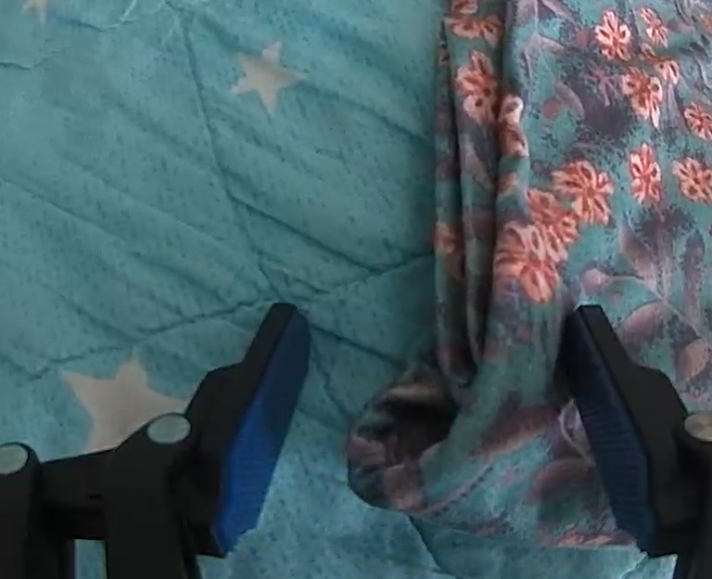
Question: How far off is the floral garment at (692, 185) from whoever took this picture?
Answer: 15 cm

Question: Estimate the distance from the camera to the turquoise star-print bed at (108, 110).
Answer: 14 cm

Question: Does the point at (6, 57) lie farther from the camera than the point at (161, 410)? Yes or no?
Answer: Yes

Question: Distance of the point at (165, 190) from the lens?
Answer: 13 cm

